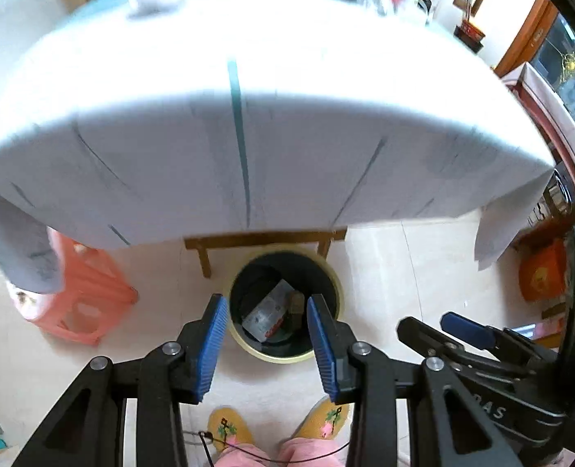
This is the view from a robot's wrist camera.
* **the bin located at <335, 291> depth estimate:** 532mm
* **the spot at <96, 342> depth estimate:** 548mm
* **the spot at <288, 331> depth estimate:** 638mm
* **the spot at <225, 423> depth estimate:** 525mm
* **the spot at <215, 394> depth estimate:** 586mm
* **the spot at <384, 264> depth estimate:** 830mm
